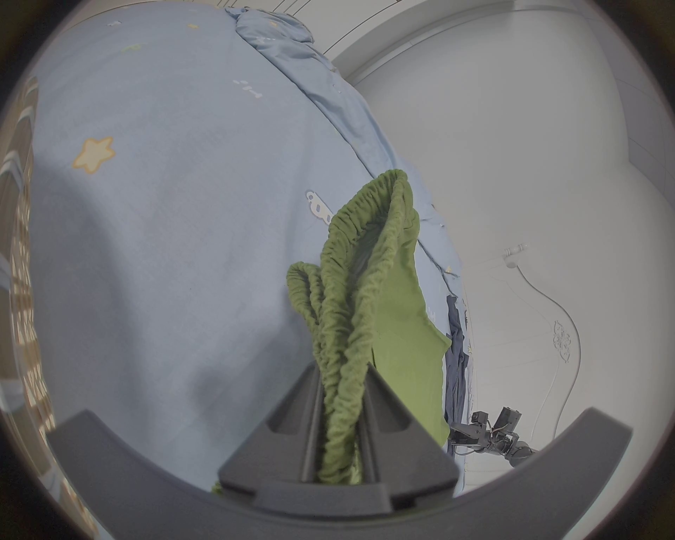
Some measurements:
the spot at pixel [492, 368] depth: 70 cm
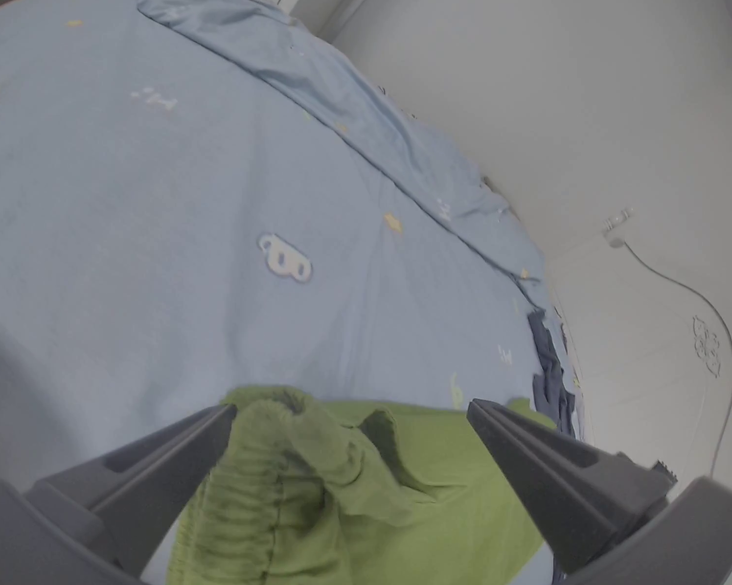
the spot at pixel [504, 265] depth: 60 cm
